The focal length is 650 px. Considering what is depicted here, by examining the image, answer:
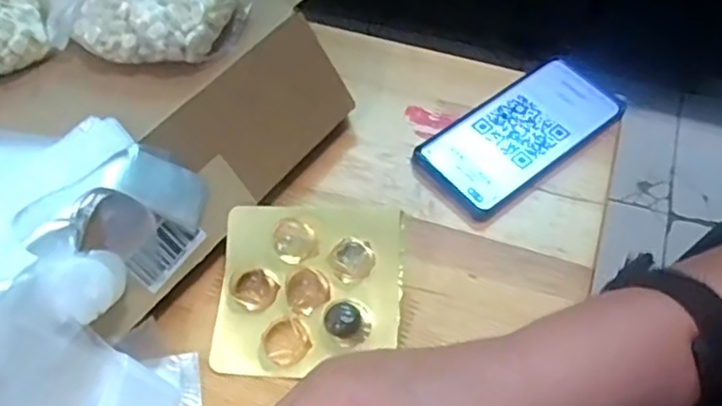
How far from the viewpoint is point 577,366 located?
10.26 inches

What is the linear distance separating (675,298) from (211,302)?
283 millimetres

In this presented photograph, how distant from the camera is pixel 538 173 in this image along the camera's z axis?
1.572 feet

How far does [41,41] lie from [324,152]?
0.207 meters

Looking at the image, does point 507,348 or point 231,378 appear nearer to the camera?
point 507,348

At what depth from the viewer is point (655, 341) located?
26.6 cm

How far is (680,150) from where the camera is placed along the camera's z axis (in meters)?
1.182

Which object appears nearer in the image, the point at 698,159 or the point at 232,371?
the point at 232,371

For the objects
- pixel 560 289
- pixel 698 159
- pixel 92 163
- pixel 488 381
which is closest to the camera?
pixel 488 381

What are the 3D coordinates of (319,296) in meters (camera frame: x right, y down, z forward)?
(-0.026, 0.060, 0.418)

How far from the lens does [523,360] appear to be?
26.6cm

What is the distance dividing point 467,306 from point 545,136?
15.2cm

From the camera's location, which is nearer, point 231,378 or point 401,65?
point 231,378

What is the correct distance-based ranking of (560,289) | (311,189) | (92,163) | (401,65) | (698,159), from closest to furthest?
(92,163), (560,289), (311,189), (401,65), (698,159)

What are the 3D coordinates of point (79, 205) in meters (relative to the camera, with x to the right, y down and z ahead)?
(-0.160, 0.001, 0.374)

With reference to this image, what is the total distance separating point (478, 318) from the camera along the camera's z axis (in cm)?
42.5

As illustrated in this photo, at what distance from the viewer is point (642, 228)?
3.481ft

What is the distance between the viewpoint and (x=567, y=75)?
0.525m

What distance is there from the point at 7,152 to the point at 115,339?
12.8 centimetres

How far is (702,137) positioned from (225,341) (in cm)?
106.0

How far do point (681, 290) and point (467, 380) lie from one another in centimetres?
10.5

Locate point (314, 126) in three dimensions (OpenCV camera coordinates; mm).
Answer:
(-34, -56, 479)

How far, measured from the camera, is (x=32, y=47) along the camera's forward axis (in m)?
0.428
